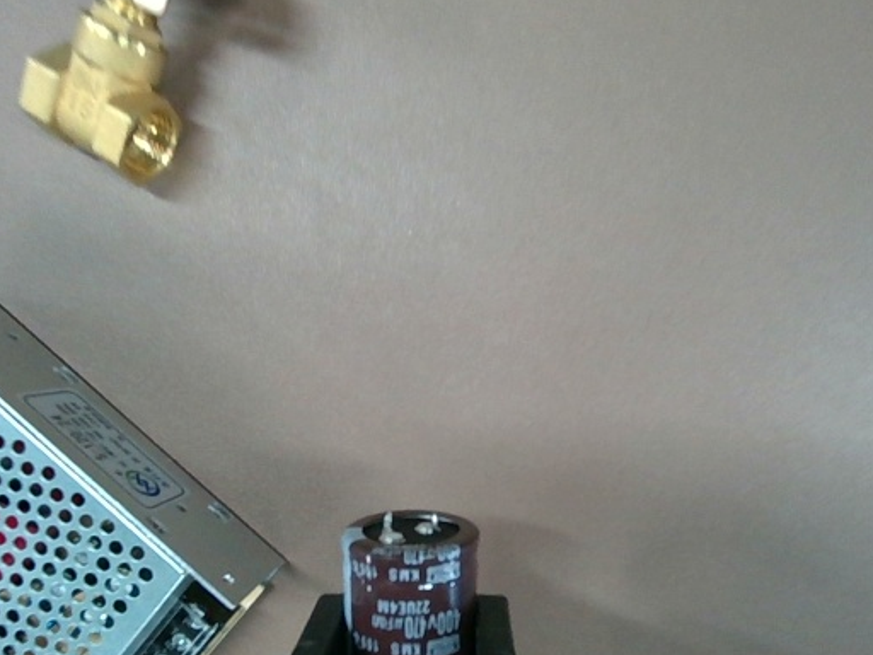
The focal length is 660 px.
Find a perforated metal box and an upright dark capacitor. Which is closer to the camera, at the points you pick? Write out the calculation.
Perforated metal box: at (23, 568), depth ~ 17.9 cm
Upright dark capacitor: at (410, 631), depth ~ 13.5 cm
Comparison: 13.5 < 17.9
Closer to the camera: upright dark capacitor
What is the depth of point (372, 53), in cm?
19.1
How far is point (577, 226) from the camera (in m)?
0.190
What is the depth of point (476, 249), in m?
0.193
